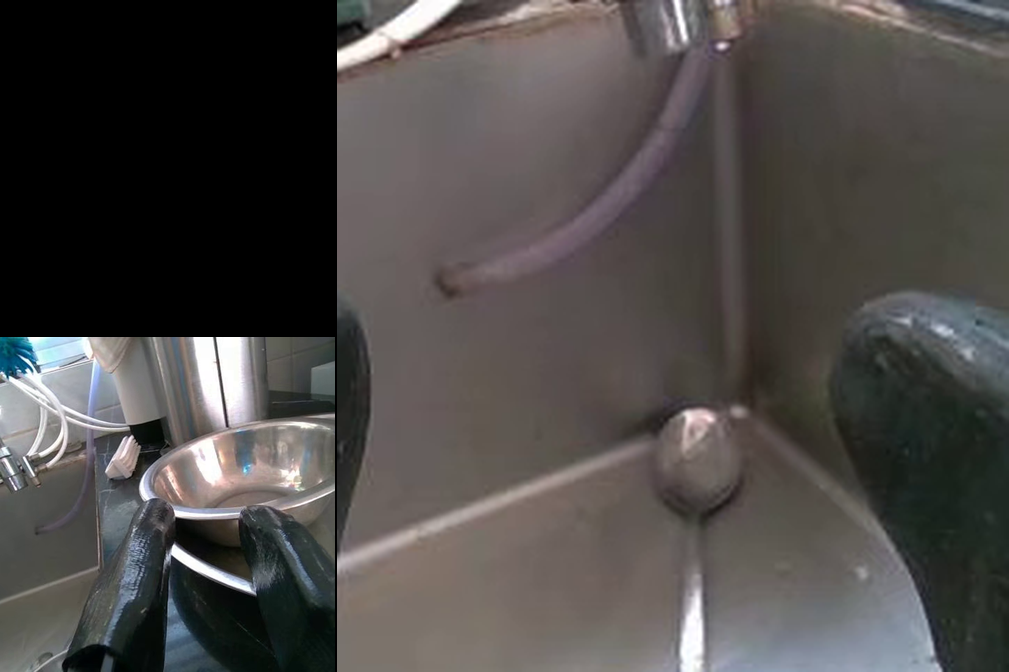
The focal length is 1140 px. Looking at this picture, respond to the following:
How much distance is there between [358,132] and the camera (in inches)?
15.59

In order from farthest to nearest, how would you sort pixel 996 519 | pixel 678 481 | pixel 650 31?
pixel 678 481
pixel 650 31
pixel 996 519

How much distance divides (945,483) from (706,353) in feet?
1.43

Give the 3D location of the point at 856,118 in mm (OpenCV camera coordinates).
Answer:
(64, -78, 402)

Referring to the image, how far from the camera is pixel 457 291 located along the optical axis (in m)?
0.44

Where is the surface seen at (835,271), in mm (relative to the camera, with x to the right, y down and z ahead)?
(61, -26, 447)

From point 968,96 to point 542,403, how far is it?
227mm

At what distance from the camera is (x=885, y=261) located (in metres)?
0.42

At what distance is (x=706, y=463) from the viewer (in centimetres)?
50.1

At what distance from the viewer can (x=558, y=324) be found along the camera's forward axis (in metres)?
0.48

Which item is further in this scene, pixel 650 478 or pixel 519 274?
pixel 650 478

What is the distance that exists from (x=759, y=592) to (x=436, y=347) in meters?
0.16

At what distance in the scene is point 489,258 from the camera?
0.45 meters

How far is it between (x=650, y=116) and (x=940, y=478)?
0.38 m

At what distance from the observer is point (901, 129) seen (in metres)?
0.38

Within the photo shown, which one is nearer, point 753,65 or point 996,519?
point 996,519

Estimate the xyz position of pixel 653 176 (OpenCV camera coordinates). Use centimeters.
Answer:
(-1.0, -6.8, 46.9)

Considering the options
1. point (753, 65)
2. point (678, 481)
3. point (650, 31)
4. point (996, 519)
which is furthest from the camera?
point (678, 481)

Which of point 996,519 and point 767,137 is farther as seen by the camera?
point 767,137

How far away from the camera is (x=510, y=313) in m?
0.46

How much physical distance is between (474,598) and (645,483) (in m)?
0.09

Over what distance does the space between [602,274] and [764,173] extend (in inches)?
3.14

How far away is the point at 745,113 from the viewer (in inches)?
18.13
